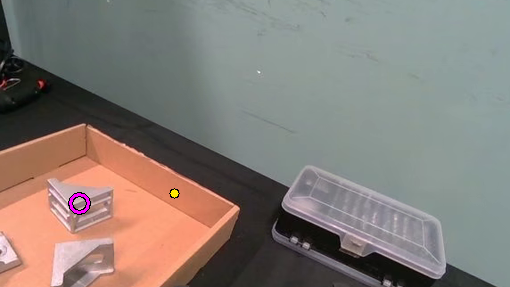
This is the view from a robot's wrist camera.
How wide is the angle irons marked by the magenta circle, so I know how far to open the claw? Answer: Approx. 0.056m.
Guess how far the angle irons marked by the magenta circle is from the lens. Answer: Approx. 0.296m.
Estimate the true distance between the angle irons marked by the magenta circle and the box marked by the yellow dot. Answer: Approx. 0.094m.
